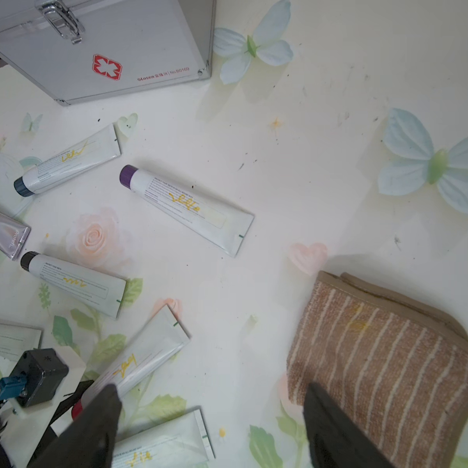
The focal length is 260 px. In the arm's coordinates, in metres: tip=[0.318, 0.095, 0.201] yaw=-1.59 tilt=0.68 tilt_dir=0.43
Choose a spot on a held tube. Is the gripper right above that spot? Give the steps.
Held tube: at (143, 361)
Going straight down, the gripper lands at: (275, 317)
Error right in the picture ~ -0.158 m
Error up in the picture ~ -0.055 m
Picture right, in the arm's axes = (cos(yaw), sin(yaw)) = (cos(-1.59), sin(-1.59)) = (-0.019, -1.000)
Picture up, in the arm's axes = (-sin(yaw), cos(yaw)) = (1.000, -0.019)
Move = error right * picture right + error up * picture up = -0.158 * (-0.019, -1.000) + (-0.055) * (1.000, -0.019) = (-0.052, 0.159) m
New position = tip + move = (0.318, 0.095) + (-0.052, 0.159) = (0.266, 0.254) m
Distance to move = sqrt((-0.052)**2 + 0.159**2) = 0.167 m
Lined up (within 0.02 m)? 0.167 >= 0.02, so no
